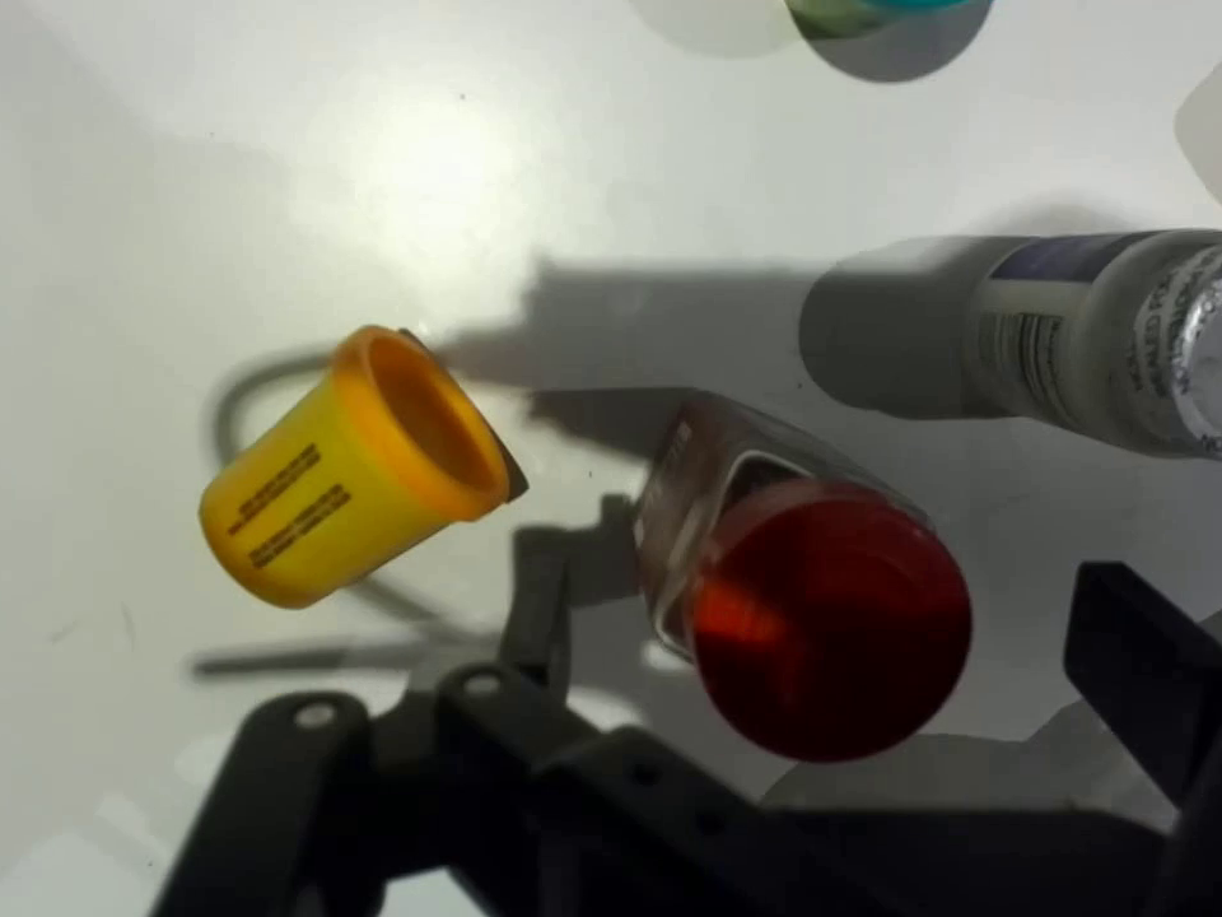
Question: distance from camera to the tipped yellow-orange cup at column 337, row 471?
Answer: About 0.195 metres.

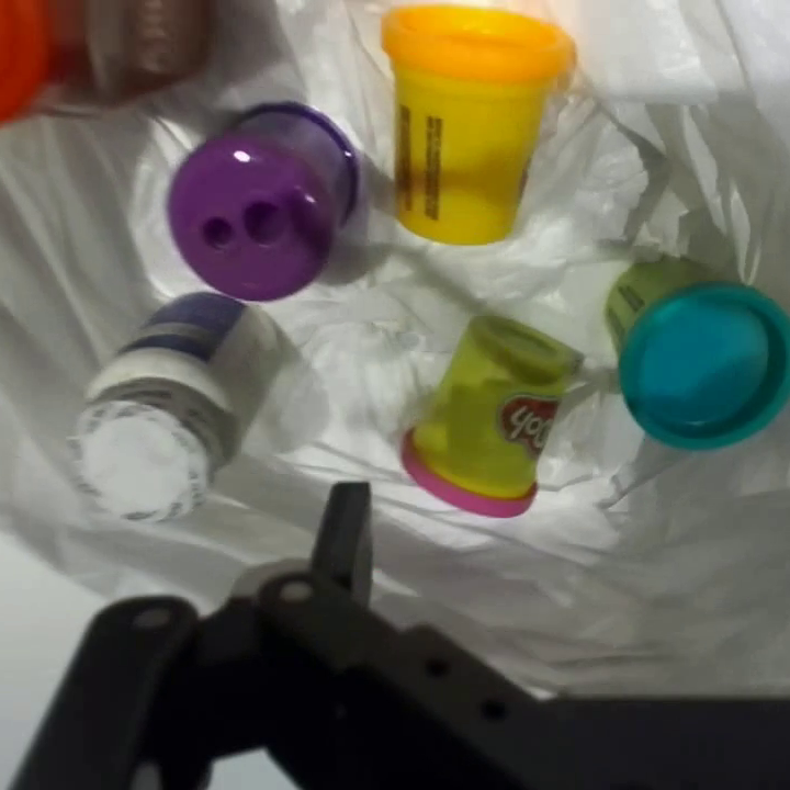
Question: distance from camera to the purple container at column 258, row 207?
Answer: About 0.215 metres.

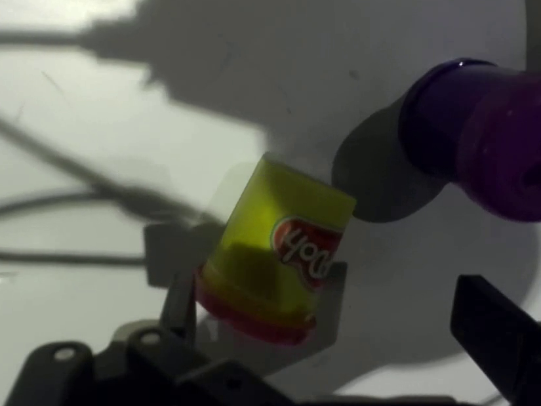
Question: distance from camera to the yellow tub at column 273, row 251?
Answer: About 0.160 metres.

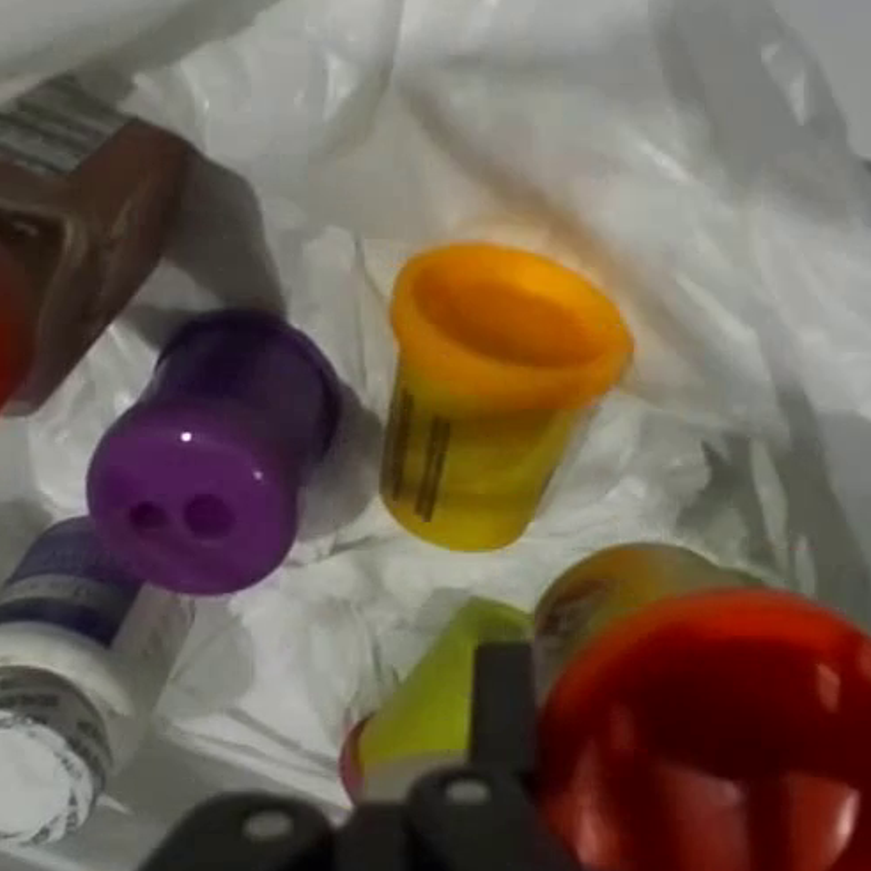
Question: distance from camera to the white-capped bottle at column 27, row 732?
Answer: About 0.276 metres.

